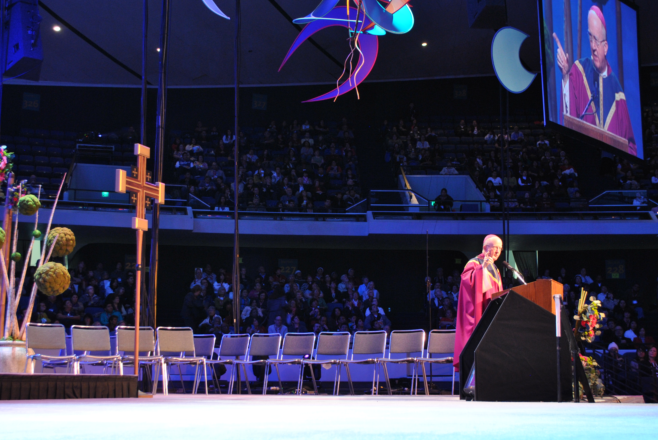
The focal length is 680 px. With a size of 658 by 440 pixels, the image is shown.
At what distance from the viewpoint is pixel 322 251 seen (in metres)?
18.7

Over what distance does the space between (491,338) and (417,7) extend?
1353 centimetres

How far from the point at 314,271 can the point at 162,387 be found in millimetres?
8725

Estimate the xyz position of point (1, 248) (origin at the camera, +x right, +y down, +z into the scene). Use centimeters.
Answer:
(-244, 22, 510)

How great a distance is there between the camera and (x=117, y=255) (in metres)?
17.5

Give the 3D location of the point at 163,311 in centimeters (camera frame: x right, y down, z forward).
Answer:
(-394, 218, 1621)

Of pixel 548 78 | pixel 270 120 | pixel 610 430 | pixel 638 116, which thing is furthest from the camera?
pixel 270 120

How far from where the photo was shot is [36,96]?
19152mm

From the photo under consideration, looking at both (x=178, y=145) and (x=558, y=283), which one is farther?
(x=178, y=145)

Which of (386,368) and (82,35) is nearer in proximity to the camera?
(386,368)

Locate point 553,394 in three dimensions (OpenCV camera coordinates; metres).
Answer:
(1.54, 1.19, 4.62)

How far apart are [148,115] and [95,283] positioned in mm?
9962

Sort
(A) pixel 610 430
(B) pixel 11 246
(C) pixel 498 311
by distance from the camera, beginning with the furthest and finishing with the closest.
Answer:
(B) pixel 11 246
(C) pixel 498 311
(A) pixel 610 430

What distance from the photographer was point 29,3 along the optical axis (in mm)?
11911

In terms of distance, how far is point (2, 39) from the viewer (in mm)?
12145

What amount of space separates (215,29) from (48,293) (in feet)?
43.7

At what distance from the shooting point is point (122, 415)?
255cm

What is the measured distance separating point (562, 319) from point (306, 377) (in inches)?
228

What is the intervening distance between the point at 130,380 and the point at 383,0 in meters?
5.83

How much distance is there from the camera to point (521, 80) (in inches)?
535

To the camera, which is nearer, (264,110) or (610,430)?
(610,430)

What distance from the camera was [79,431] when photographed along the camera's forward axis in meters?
1.67

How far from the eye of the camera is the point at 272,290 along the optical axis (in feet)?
45.6
